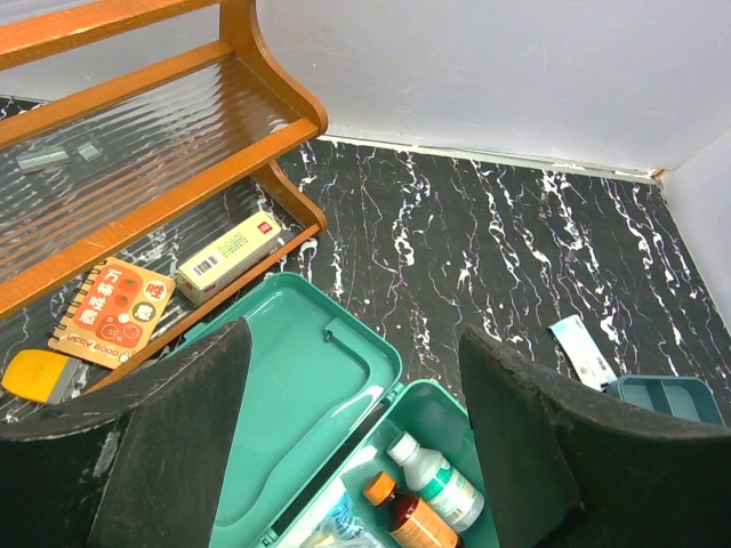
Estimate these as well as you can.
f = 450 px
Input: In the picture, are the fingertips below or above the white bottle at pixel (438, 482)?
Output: Above
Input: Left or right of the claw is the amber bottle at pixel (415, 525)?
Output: Right
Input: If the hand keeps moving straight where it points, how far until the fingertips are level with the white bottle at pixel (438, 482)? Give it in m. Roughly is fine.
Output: 0.04 m
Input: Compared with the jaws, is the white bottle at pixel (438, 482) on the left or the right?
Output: Right
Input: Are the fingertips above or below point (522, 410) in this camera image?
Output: Above
